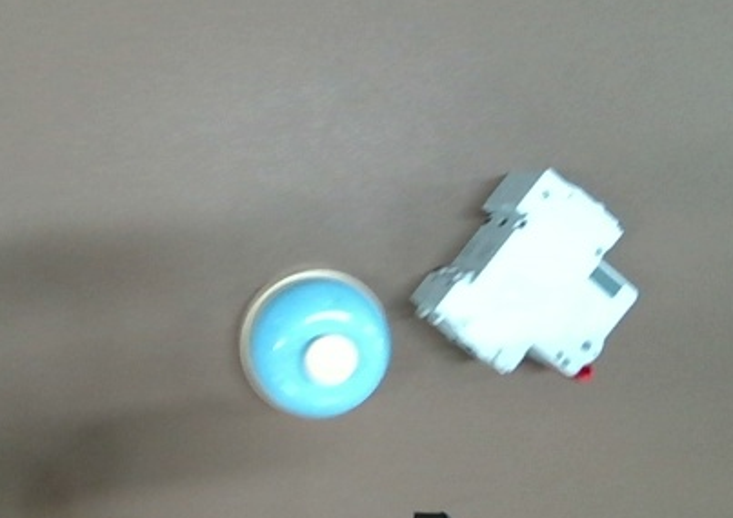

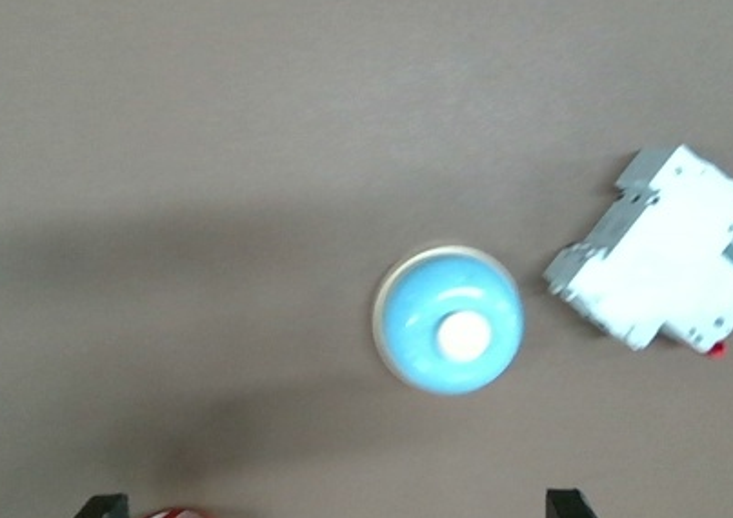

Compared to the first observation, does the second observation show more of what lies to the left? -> Yes
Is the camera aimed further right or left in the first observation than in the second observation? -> Right
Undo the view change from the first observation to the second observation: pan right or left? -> Right
